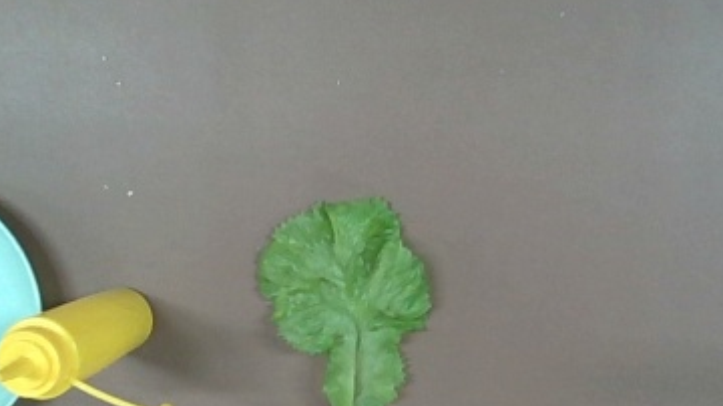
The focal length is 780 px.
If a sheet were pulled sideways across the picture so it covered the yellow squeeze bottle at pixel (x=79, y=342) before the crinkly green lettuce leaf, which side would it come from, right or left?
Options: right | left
left
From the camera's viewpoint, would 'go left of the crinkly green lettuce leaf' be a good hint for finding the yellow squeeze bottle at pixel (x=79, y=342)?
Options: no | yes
yes
